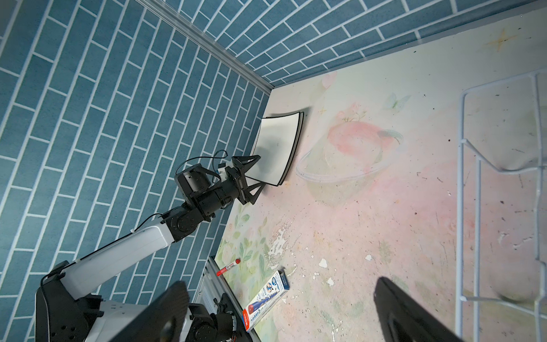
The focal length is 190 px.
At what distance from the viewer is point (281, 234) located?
0.537 m

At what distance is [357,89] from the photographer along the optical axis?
0.471 m

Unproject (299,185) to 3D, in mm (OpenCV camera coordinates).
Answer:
(60, 18, 530)

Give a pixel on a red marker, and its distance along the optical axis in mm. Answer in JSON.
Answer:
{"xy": [228, 268], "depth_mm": 683}

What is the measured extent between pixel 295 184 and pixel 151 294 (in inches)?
26.97

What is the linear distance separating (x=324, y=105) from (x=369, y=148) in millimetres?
199

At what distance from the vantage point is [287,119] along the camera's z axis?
616 millimetres

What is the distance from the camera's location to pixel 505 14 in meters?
0.302

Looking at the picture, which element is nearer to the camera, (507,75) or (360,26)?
(507,75)

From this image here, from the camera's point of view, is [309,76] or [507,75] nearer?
[507,75]

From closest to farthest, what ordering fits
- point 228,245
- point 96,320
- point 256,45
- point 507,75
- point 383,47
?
point 507,75, point 96,320, point 383,47, point 256,45, point 228,245

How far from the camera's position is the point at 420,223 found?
1.002ft

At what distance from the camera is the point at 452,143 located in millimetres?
303

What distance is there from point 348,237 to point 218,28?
68.6 cm

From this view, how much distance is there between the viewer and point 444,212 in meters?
0.287

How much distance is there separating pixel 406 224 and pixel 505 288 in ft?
0.394

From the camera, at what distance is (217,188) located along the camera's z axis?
1.623ft

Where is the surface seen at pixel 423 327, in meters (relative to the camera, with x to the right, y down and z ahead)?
(0.048, 0.046, 0.064)
